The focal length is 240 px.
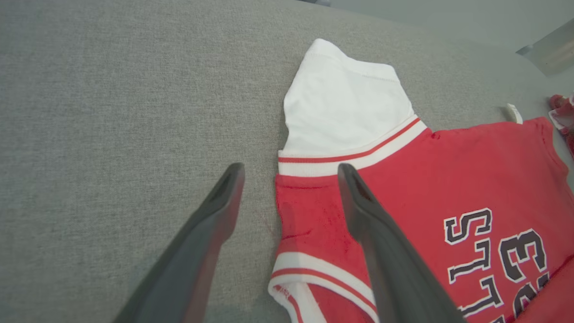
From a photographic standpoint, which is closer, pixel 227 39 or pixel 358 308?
pixel 358 308

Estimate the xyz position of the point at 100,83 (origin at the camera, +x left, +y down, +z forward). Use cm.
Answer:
(12.1, -5.1, 14.7)

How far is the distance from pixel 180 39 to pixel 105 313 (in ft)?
0.605

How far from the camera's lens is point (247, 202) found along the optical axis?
0.152 m

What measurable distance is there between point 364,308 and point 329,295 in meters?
0.023

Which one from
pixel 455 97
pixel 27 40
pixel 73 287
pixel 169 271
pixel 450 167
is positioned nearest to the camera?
pixel 169 271

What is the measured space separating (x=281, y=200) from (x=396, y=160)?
0.112m

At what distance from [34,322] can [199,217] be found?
0.111 m

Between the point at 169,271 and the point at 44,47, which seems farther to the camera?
the point at 44,47

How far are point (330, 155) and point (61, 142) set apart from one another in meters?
0.171

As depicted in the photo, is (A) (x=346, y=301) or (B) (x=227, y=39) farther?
(B) (x=227, y=39)

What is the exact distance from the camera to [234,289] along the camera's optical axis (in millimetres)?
134

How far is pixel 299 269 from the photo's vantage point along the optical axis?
0.141m

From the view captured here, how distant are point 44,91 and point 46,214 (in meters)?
0.076

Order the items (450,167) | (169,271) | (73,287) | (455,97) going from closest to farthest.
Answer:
(169,271)
(73,287)
(450,167)
(455,97)

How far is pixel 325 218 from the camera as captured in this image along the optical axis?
0.532ft

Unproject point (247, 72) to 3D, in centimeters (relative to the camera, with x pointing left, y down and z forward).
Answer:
(3.2, -7.1, 18.7)

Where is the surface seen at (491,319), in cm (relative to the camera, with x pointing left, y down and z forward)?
(-16.1, 12.5, 17.9)

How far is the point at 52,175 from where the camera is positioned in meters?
0.122

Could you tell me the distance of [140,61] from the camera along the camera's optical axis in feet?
0.531

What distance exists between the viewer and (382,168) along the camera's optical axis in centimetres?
19.7

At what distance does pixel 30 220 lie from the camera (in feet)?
0.370

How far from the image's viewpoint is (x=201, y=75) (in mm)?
173
